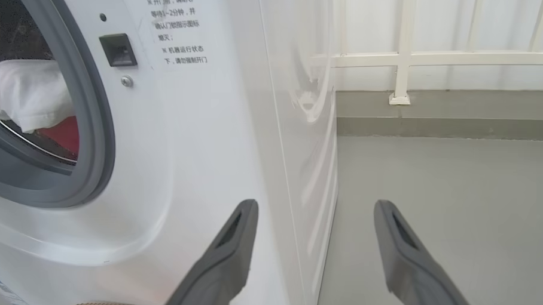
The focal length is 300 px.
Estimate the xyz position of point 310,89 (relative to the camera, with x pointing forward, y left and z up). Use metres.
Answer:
(0.334, -0.046, 0.073)

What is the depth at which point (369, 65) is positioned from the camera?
891mm

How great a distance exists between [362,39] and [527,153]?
58.5cm

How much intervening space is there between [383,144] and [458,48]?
0.400 m

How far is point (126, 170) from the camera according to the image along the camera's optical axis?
27.9 centimetres

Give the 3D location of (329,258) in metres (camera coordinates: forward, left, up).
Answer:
(0.553, -0.113, -0.207)

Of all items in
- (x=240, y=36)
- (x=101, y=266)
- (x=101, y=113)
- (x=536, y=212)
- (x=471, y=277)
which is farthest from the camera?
(x=536, y=212)

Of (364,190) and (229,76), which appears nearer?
(229,76)

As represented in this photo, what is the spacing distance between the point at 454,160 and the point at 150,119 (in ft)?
2.579

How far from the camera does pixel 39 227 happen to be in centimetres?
38.5

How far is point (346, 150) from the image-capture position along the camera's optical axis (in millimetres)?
863

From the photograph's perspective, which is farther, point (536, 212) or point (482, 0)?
point (482, 0)

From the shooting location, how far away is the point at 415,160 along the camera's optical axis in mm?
773

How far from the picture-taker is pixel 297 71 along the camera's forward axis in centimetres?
27.5

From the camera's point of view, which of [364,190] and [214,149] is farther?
[364,190]

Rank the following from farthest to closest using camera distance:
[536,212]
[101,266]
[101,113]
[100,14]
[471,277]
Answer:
1. [536,212]
2. [471,277]
3. [101,266]
4. [101,113]
5. [100,14]

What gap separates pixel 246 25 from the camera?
0.174 m

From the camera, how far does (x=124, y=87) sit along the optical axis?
0.227 meters

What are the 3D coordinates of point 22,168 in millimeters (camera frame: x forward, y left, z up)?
(386, 308, -20)

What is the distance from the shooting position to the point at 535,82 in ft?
2.851

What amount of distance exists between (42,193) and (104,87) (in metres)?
0.199

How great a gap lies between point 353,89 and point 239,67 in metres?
0.915

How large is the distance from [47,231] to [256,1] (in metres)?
0.386
